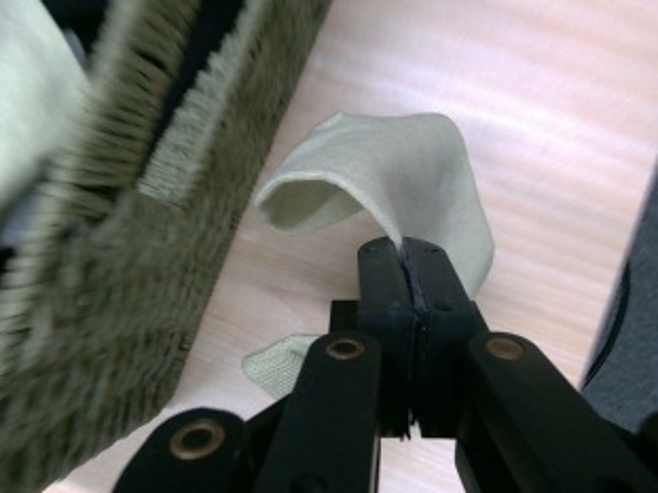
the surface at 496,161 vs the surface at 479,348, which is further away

the surface at 496,161

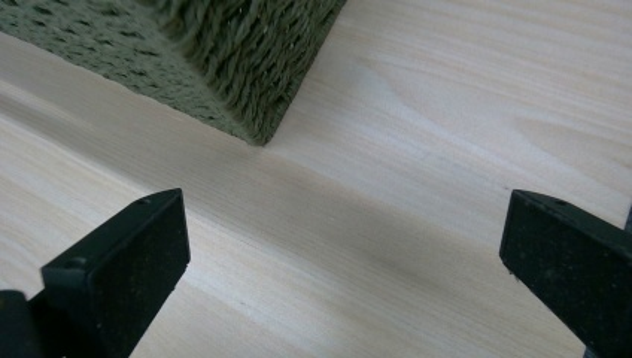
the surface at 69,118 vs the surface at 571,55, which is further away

the surface at 69,118

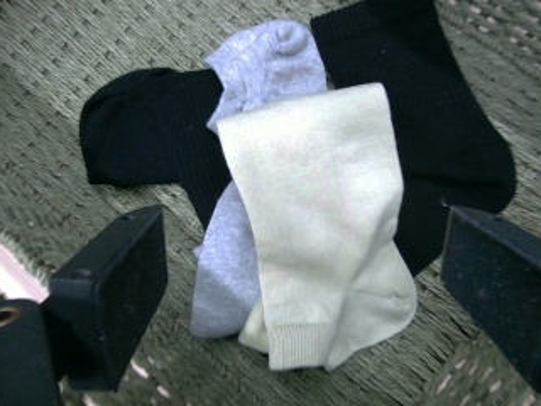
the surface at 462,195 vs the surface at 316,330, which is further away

the surface at 462,195

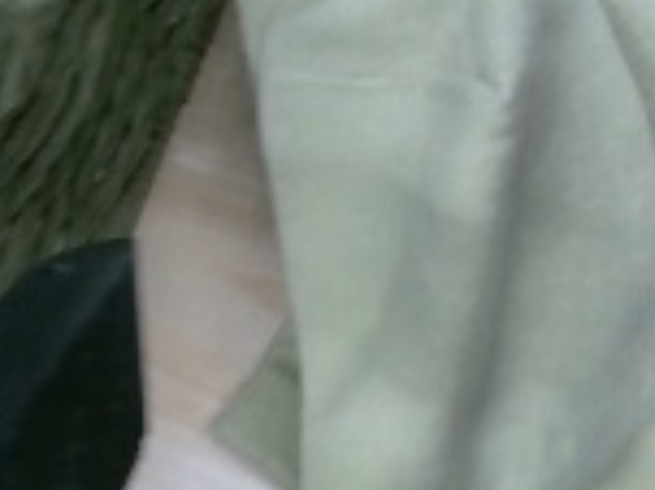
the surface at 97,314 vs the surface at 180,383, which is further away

the surface at 180,383

